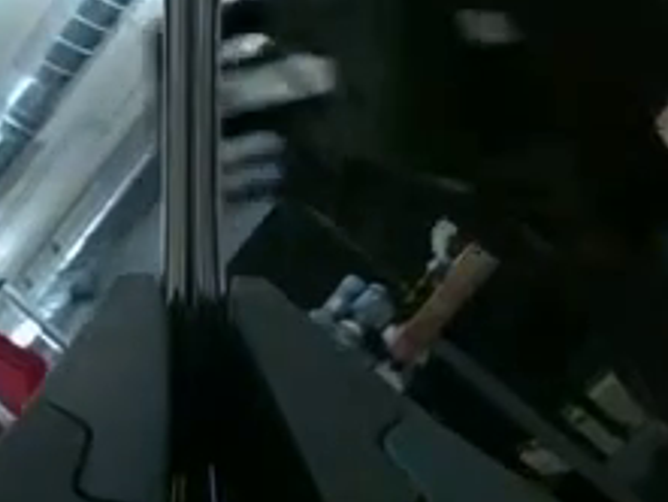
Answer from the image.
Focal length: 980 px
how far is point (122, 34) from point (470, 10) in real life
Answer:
roughly 4.38 m
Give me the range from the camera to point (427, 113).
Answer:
roughly 0.24 m
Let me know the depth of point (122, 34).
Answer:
roughly 4.39 m
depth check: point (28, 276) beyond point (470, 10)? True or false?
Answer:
true
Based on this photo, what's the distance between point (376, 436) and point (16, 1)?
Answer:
roughly 4.30 m
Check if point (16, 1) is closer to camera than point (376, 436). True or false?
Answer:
false
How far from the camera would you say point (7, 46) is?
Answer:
roughly 4.18 m
